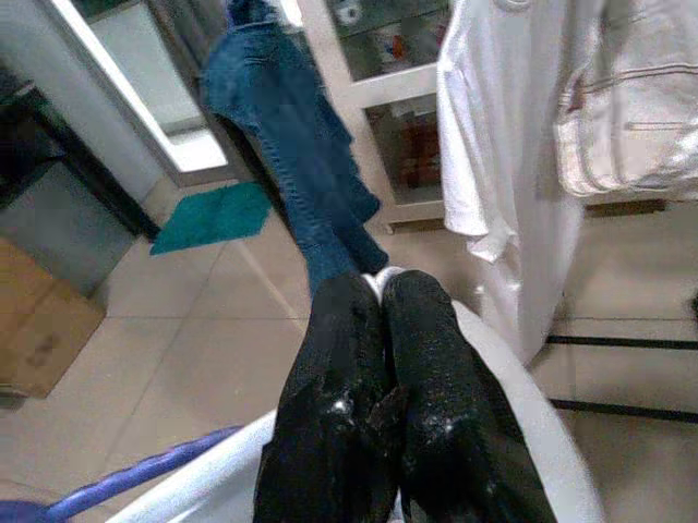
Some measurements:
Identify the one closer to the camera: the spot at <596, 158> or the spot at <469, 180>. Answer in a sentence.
The spot at <469, 180> is closer.
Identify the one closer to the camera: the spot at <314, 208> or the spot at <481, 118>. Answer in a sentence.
The spot at <481, 118> is closer.
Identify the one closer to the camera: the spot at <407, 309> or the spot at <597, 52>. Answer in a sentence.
The spot at <407, 309> is closer.
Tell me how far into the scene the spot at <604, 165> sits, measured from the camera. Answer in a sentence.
It's roughly 50.9 centimetres from the lens.
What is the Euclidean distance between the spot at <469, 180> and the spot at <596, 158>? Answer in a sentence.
They're about 22.5 centimetres apart.
